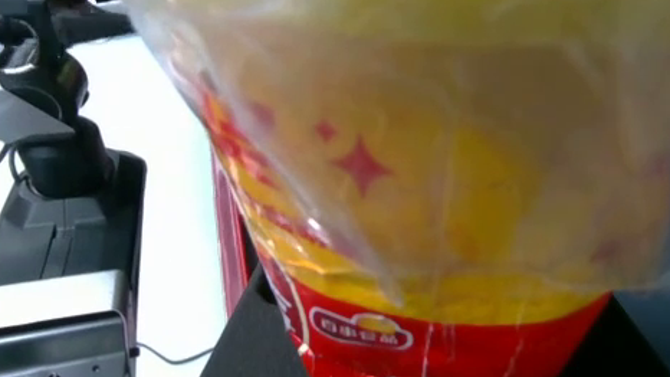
pixel (53, 154) camera depth: 0.521m
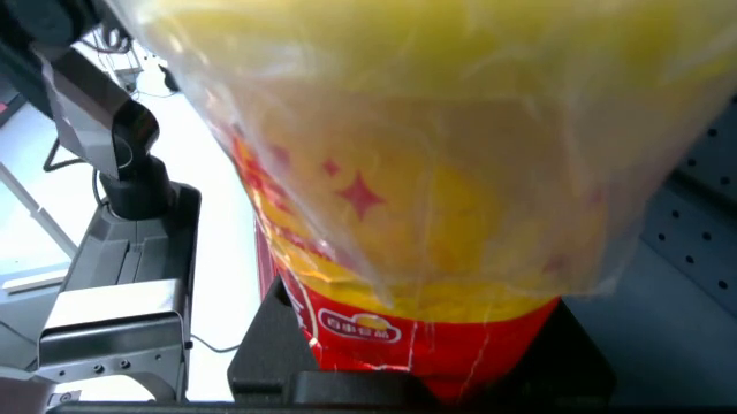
pixel (99, 337) camera depth: 0.419m
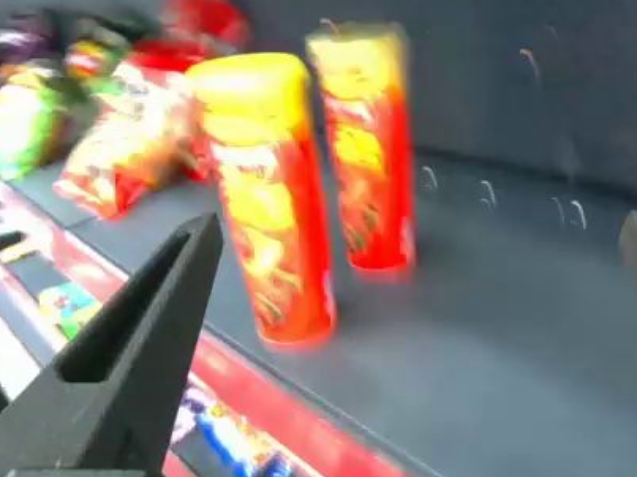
pixel (271, 409) camera depth: 0.378m
